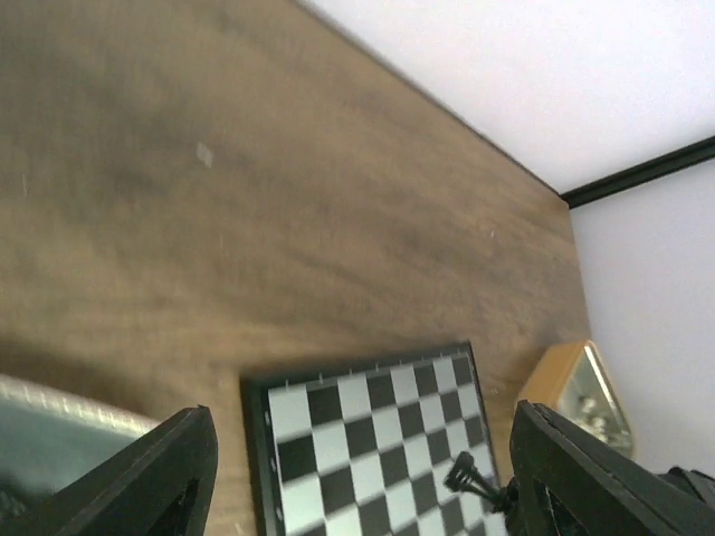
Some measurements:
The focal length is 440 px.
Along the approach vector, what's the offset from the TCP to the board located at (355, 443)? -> Approximately 19.0 cm.
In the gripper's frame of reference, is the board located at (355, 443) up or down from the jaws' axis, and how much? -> Down by 20.3 cm.
